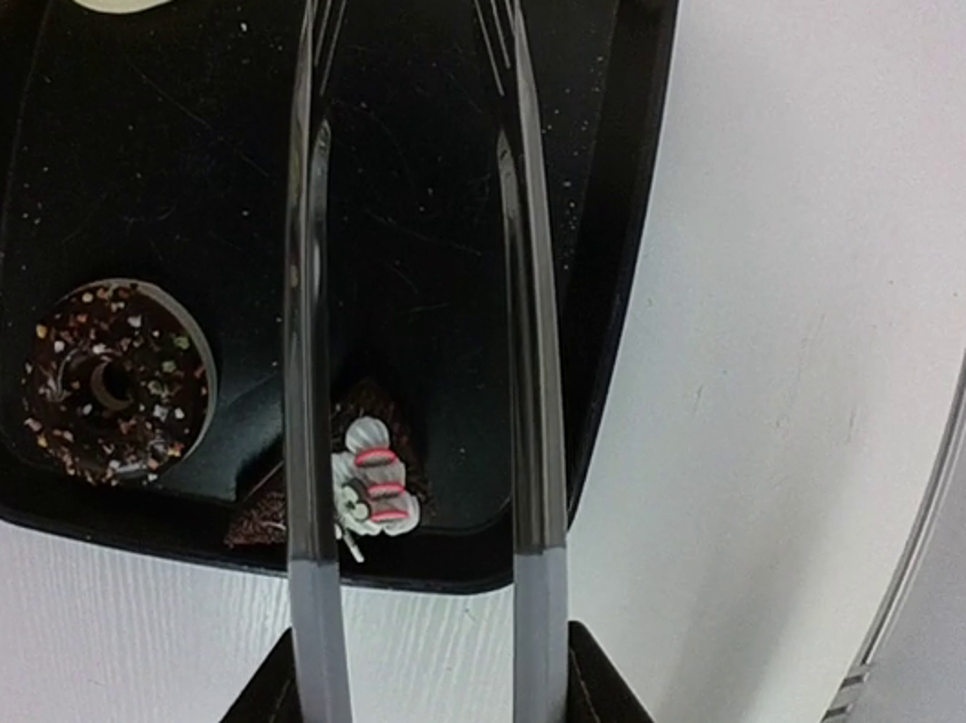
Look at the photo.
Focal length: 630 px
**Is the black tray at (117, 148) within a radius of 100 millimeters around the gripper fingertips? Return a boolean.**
false

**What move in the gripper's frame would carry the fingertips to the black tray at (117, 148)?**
left 111 millimeters, up 61 millimeters, forward 144 millimeters

